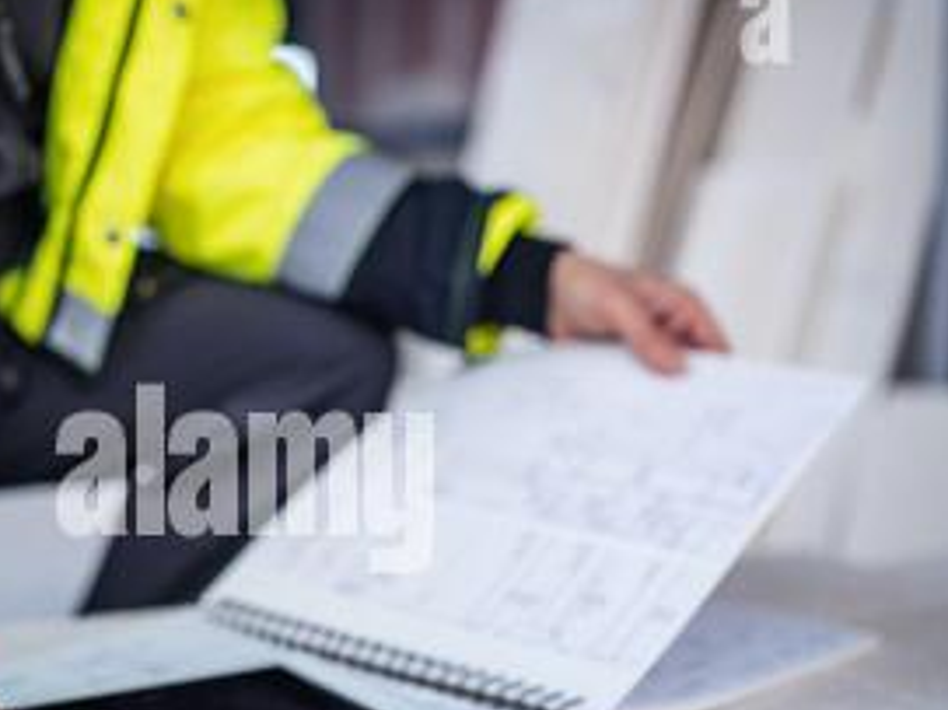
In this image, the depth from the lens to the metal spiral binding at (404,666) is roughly 752 millimetres.
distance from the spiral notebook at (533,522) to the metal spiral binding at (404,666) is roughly 88 millimetres
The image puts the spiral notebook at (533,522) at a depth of 794 millimetres.
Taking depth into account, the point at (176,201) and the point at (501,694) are 408 millimetres apart.
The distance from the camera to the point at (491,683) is 720 millimetres.
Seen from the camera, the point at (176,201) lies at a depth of 1027 millimetres.
